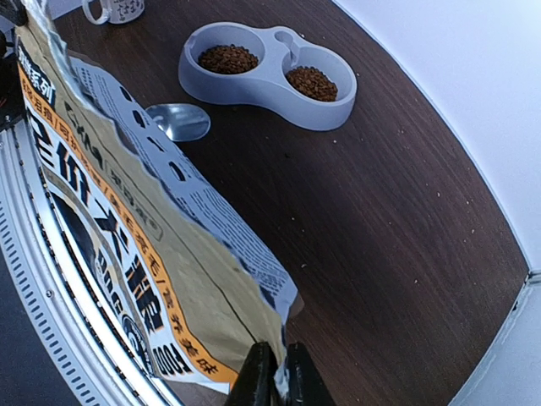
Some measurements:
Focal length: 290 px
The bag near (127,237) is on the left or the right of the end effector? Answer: left
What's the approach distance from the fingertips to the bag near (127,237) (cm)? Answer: 4.9 centimetres
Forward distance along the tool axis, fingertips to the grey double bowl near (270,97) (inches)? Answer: 15.3 inches
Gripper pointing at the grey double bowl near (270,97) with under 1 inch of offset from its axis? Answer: no
